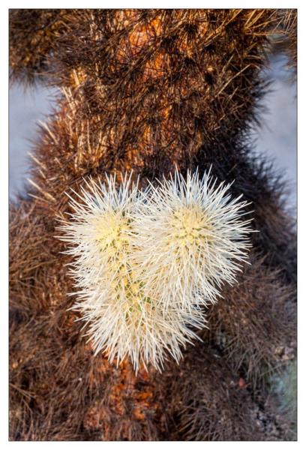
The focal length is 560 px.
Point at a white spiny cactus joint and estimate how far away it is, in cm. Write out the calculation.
Pixel: (151, 262)
Endpoints: (96, 352), (205, 174)
Apparent span = √((205 − 96)² + (352 − 174)²) = 209 px
Real span ≈ 14.0 cm
Distance = focal length × real span ÷ apparent span = 560 × 14.0 ÷ 209 = 37.5 cm
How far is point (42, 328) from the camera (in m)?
0.457
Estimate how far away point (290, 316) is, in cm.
46.3
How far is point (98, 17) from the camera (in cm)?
41.0
